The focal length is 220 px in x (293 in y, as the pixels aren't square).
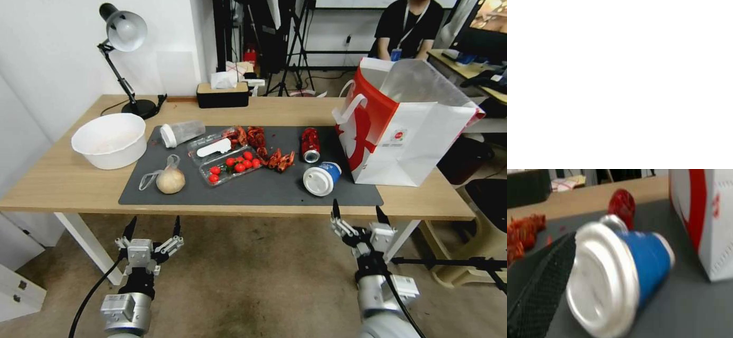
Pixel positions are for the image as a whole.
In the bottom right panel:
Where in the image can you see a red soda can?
[622,205]

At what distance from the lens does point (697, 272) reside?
24.8cm

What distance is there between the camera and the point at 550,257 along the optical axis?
0.326 feet

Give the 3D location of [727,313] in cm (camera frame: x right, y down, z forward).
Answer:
(9.8, 4.1, 19.6)

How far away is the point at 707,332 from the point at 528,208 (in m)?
0.45

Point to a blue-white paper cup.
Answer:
(620, 284)

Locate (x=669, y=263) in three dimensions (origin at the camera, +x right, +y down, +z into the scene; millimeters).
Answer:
(56, 8, 247)

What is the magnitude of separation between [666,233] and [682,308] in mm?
132

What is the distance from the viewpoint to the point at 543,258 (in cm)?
9.9

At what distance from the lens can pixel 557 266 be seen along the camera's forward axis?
105 mm

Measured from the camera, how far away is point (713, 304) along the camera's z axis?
20.8 cm

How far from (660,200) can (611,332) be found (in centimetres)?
29.3

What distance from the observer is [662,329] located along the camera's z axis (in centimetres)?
19.7

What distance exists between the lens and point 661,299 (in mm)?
224

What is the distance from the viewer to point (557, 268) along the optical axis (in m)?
0.10
